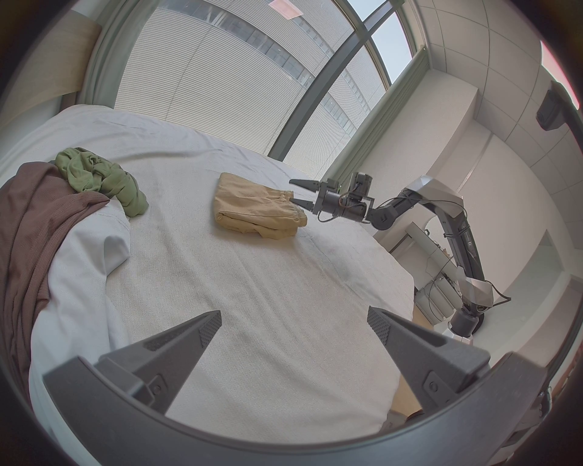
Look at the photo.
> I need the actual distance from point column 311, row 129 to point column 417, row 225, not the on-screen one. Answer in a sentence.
The Euclidean distance from point column 311, row 129 to point column 417, row 225 measures 6.1 ft.
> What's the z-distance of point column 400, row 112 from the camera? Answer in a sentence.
In this image, the depth of point column 400, row 112 is roughly 5.0 ft.
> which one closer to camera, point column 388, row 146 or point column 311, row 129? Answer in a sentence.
Point column 388, row 146 and point column 311, row 129 differ in depth, and the closer of them is point column 311, row 129.
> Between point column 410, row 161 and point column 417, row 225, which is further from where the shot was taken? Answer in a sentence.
Of point column 417, row 225 and point column 410, row 161, the more distant from the viewpoint is point column 417, row 225.
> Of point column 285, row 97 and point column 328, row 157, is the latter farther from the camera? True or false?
True
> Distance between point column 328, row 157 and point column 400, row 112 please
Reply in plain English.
Straight-line distance, point column 328, row 157 to point column 400, row 112: 4.2 ft.
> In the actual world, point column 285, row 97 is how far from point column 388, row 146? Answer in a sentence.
The Euclidean distance from point column 285, row 97 to point column 388, row 146 measures 4.7 ft.
